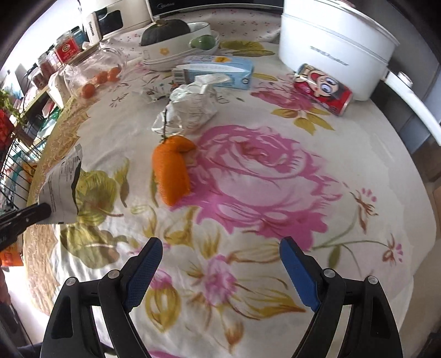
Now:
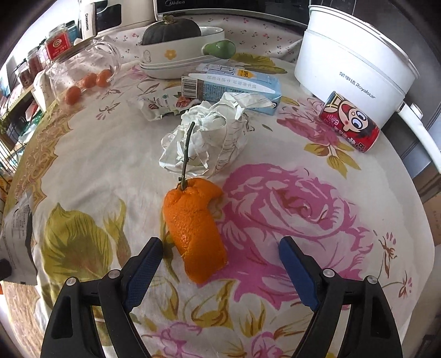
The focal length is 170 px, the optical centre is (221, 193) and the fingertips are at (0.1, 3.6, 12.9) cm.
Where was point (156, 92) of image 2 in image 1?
[155, 82]
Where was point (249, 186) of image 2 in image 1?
[215, 140]
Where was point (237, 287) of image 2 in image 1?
[199, 212]
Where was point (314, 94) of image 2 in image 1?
[294, 70]
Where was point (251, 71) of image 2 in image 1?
[233, 56]
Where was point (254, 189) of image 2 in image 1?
[219, 142]
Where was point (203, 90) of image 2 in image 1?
[189, 76]
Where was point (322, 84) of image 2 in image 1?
[298, 59]
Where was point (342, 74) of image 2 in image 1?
[312, 47]
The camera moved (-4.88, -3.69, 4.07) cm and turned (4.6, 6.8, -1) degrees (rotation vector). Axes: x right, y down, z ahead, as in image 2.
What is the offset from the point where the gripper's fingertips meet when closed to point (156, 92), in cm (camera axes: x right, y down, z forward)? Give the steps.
Match in image 1: (155, 82)
Lens distortion: too large to triangulate
Depth ≈ 18.2 cm
Right of the camera ≈ -8.5 cm
Down from the camera ≈ -13.2 cm
Offset = (right, down, depth) − fingertips = (-8.5, -13.2, 18.2) − (0.1, 3.6, 12.9) = (-8.6, -16.8, 5.3) cm
Between the fingers? no
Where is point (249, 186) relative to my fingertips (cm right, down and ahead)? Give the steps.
Match in image 1: (215, 140)
Lens distortion: small
Corrected for the turn = (215, 140) rotated by (-4.6, -6.8, 1) degrees = (196, 154)
Parallax in x = 196 − 249 = -53 px
Pixels from centre = 196 − 221 = -25 px
Depth = (focal length × move right − pixels from centre × move ahead) / parallax = (170 × (-4.88) − (-25) × 4.07) / (-53) = (-829.6 − (-101.75)) / (-53) = -727.85 / (-53) = 13.7 cm
Right of the camera = (x − centre x) × depth / focal length = (249 − 221) × 13.7 / 170 = 2.3 cm
Down from the camera = (y − centre y) × depth / focal length = (186 − 193) × 13.7 / 170 = -0.6 cm
Offset = (right, down, depth) − fingertips = (2.3, -0.6, 13.7) − (0.1, 3.6, 12.9) = (2.2, -4.2, 0.8) cm
Between the fingers? no
